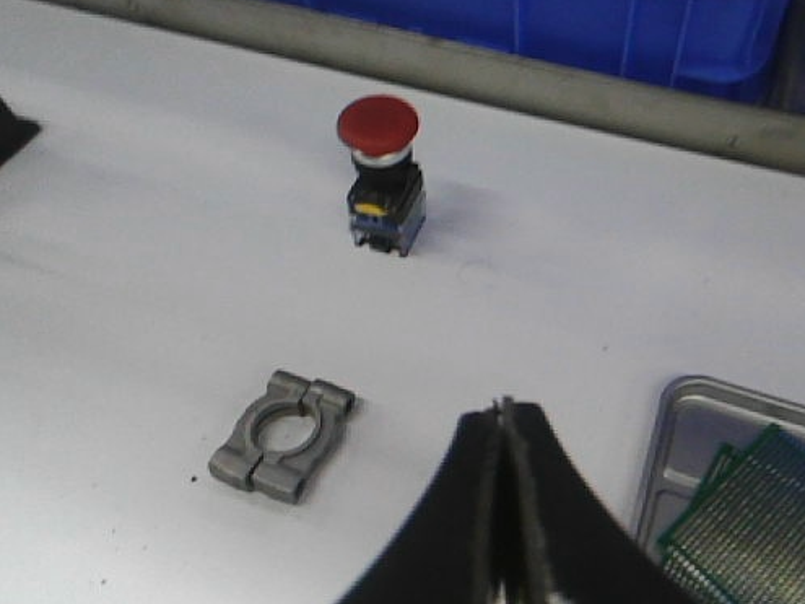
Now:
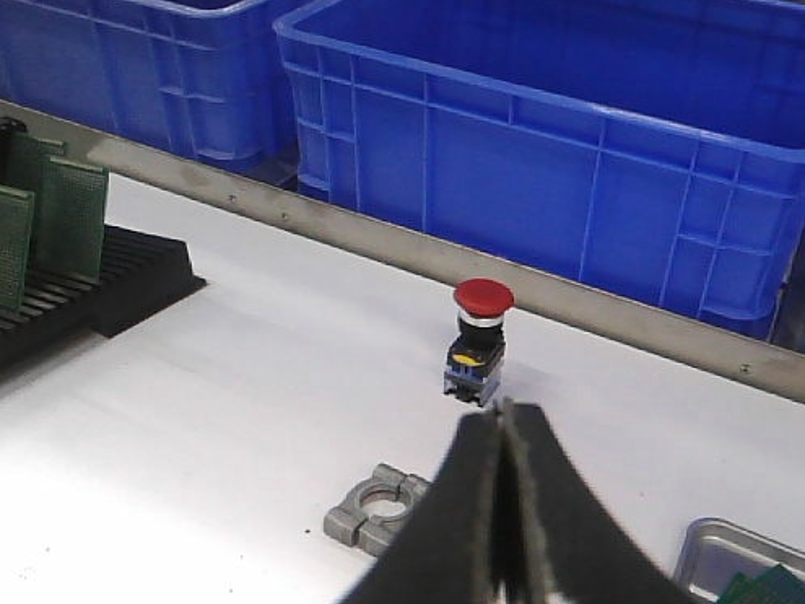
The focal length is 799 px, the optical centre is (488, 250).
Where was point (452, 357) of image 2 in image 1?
[354, 206]
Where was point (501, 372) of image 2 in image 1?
[424, 203]
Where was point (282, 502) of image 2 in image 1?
[160, 440]
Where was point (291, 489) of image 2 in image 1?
[171, 419]
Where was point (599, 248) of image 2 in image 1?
[533, 8]
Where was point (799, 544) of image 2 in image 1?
[797, 392]
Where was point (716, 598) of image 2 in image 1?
[697, 482]
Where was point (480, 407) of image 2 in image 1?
[404, 262]
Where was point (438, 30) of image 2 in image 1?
out of view
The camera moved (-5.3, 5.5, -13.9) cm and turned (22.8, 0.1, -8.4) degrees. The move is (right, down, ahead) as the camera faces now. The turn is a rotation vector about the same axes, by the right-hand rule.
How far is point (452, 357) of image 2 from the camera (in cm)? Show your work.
Same point in image 1: (354, 206)
Lens distortion: small
With the camera's turn undone = (354, 206) rotated by (-22.8, -0.1, 8.4) degrees = (329, 513)
Disparity in y = 513 - 357 = 156 px
Pixels from centre = 513 - 250 = 263 px
Depth = (focal length * move down - pixels from centre * move ahead) / disparity = (799 * 5.5 - 263 * (-13.9)) / 156 = (4394.5 - (-3655.7)) / 156 = 8050.2 / 156 = 51.6 cm
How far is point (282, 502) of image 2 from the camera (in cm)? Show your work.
Same point in image 1: (160, 440)
Lens distortion: small
With the camera's turn undone = (160, 440) rotated by (-22.8, -0.1, 8.4) degrees = (41, 767)
Disparity in y = 767 - 502 = 265 px
Pixels from centre = 767 - 250 = 517 px
Depth = (focal length * move down - pixels from centre * move ahead) / disparity = (799 * 5.5 - 517 * (-13.9)) / 265 = (4394.5 - (-7186.3)) / 265 = 11580.8 / 265 = 43.7 cm
